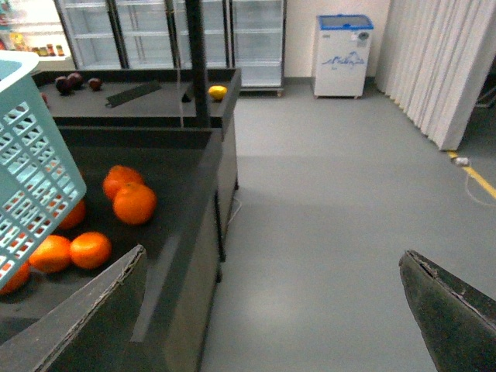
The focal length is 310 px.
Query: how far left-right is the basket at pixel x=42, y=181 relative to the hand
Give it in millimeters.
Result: left: 252 mm
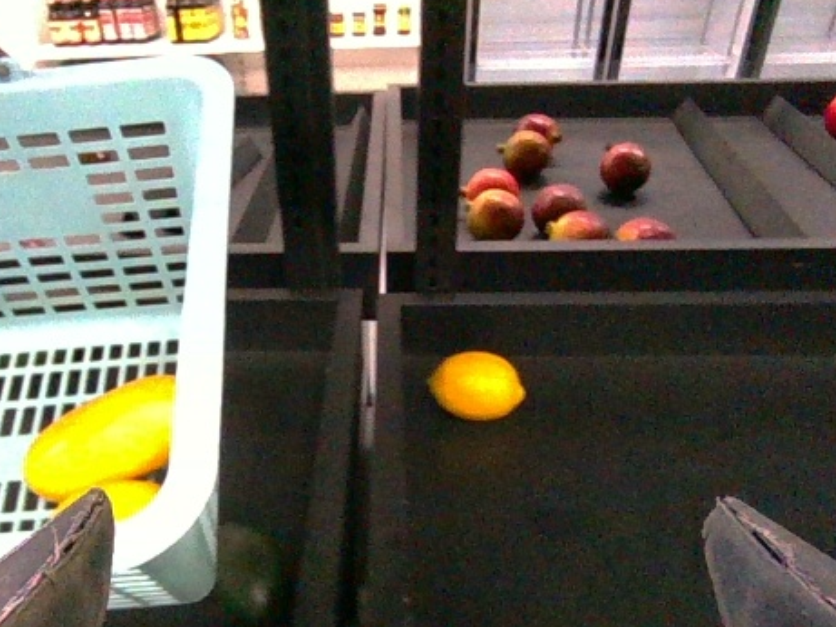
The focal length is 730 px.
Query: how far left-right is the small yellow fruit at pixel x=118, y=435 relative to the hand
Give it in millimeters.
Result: left: 144 mm
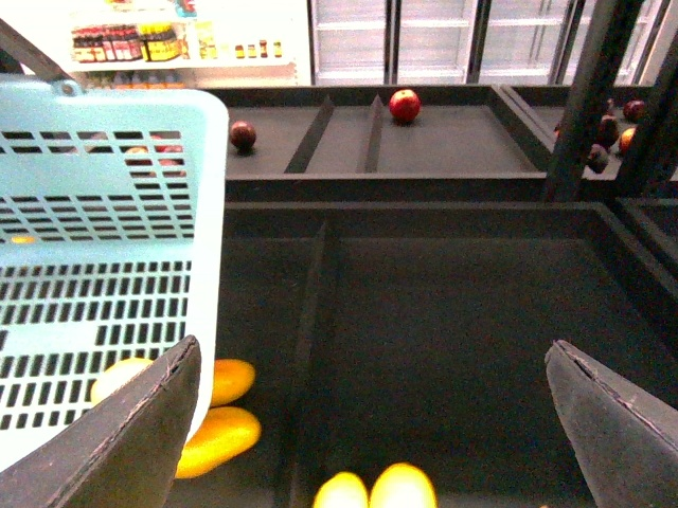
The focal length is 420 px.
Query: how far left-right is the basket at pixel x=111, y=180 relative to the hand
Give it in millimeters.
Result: left: 230 mm
